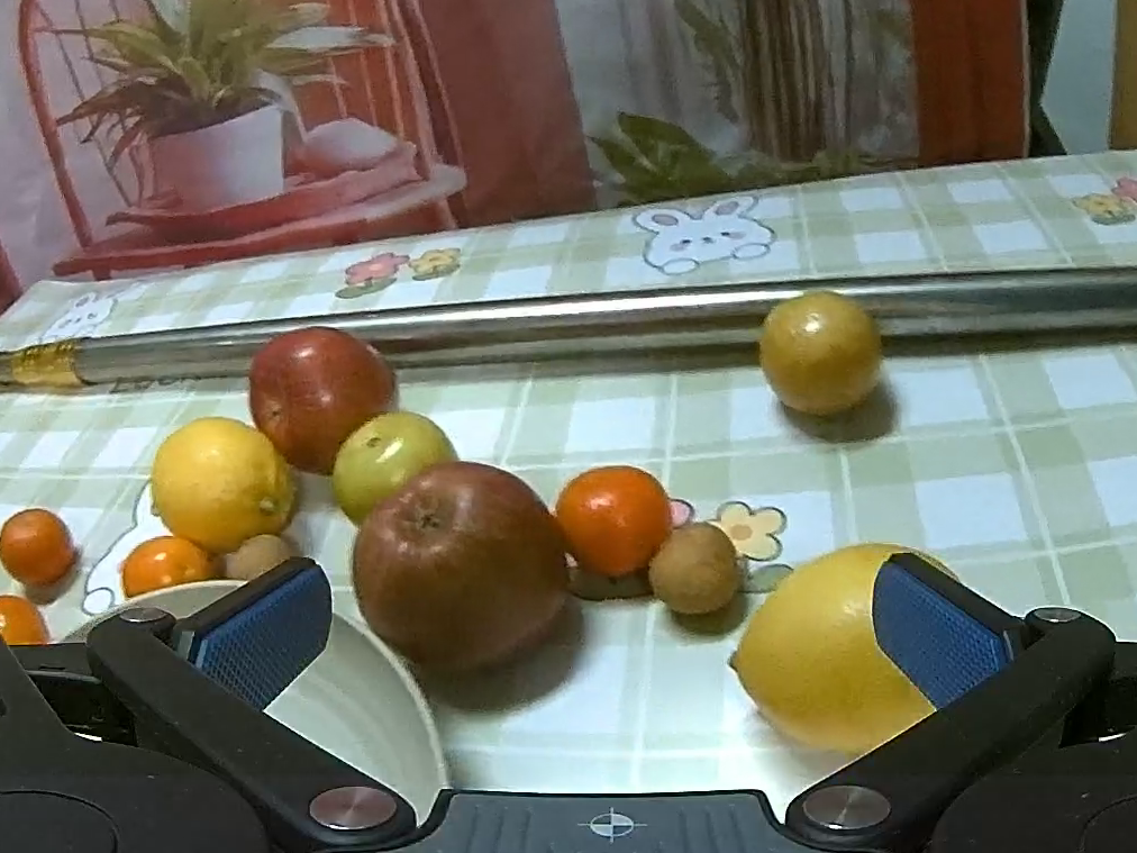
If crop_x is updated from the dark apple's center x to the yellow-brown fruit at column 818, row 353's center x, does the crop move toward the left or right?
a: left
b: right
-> b
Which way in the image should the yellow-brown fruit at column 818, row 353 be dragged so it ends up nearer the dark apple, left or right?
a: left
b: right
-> a
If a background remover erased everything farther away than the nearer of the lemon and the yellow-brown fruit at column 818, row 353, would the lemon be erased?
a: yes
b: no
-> b
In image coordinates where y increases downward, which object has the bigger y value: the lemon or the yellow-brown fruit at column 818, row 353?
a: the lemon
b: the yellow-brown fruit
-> a
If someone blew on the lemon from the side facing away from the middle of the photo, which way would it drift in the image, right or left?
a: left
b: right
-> a
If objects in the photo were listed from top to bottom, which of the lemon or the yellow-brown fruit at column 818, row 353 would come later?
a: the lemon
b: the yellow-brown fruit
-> a
